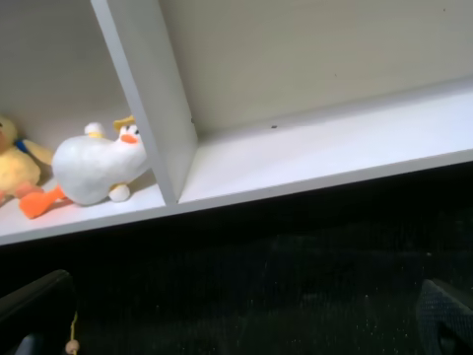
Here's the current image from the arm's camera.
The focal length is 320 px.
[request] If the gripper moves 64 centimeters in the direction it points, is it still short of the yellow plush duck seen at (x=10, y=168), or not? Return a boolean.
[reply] False
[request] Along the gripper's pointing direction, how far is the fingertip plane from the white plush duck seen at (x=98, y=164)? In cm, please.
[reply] 22.6 centimeters
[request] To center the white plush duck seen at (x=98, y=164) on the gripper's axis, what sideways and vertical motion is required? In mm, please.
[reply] Left by 140 millimeters, then down by 69 millimeters
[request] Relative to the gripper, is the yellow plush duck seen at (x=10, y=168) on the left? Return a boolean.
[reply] True
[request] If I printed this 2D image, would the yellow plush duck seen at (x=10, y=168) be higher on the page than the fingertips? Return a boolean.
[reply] True
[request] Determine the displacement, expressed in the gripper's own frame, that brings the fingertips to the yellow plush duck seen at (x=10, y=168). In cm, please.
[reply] Left by 29.3 centimeters, then down by 11.1 centimeters, then forward by 30.0 centimeters
